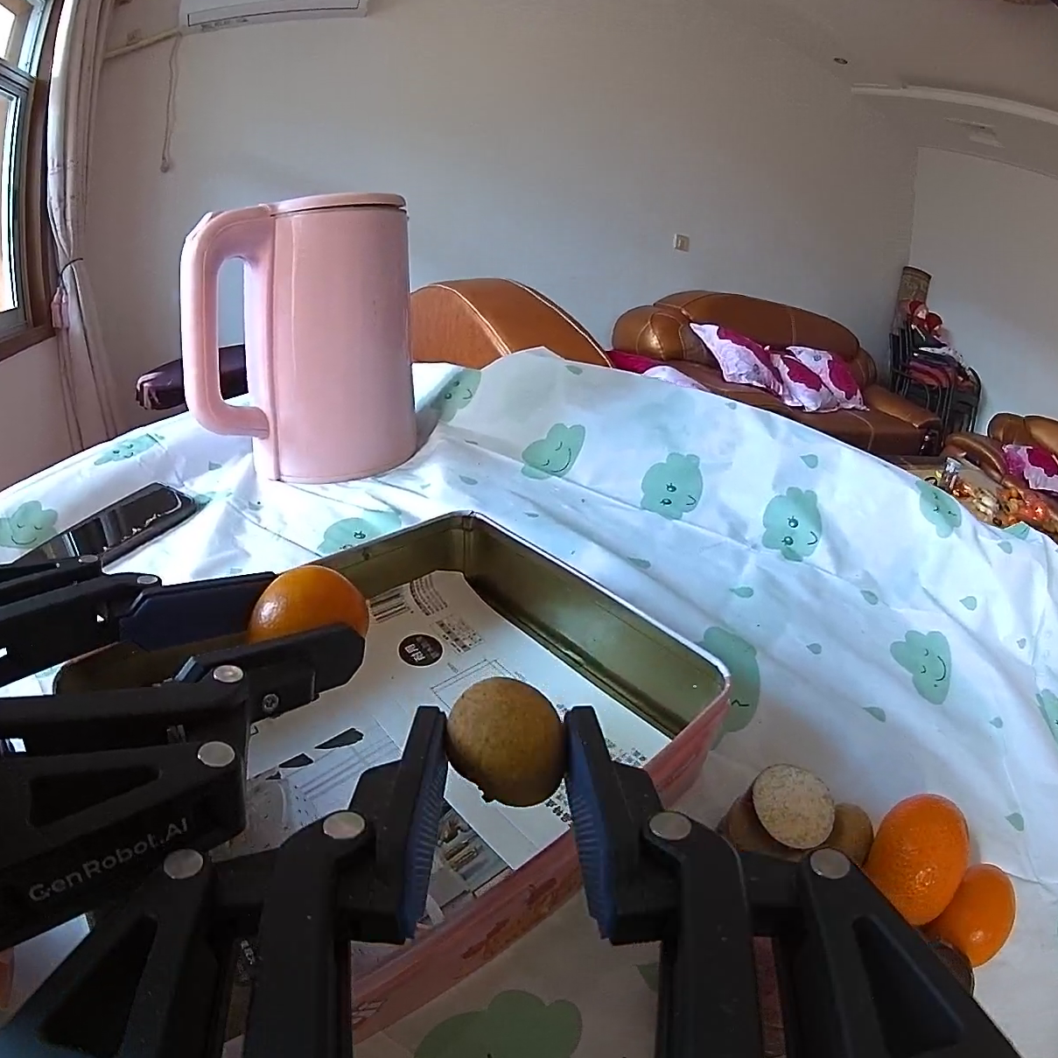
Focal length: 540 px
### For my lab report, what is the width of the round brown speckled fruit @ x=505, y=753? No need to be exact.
1 in

